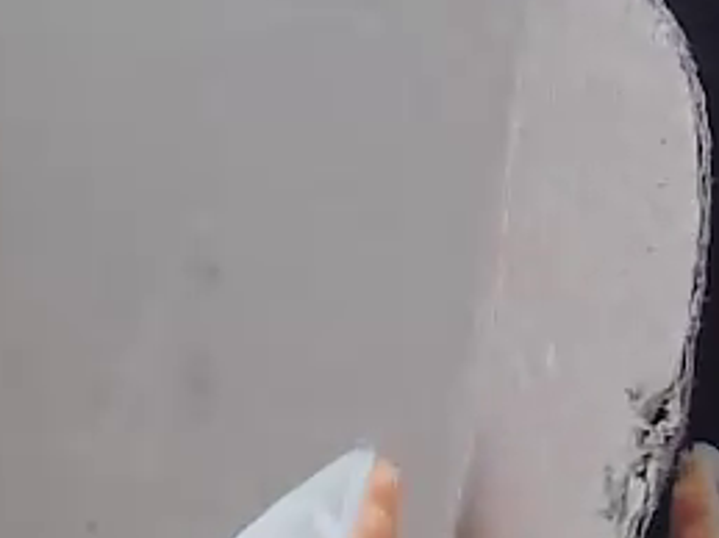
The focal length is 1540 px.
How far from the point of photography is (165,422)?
187mm

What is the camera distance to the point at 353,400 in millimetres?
173

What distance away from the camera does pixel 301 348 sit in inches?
6.91

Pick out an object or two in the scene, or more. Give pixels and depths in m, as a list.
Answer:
- lid (104, 45): 0.184 m

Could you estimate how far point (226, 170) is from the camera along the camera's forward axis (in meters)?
0.178

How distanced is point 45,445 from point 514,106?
0.267ft

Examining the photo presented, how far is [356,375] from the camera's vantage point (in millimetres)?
172

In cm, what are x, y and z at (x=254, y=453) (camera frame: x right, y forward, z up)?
(-1.3, 18.1, -2.2)

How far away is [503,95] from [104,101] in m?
0.054

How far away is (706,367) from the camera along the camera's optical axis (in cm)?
25.8

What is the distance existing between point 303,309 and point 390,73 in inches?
1.14

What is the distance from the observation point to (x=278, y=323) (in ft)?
0.580

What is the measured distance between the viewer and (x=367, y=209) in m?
0.169

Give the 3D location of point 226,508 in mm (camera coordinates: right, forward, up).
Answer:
(-16, 184, -29)
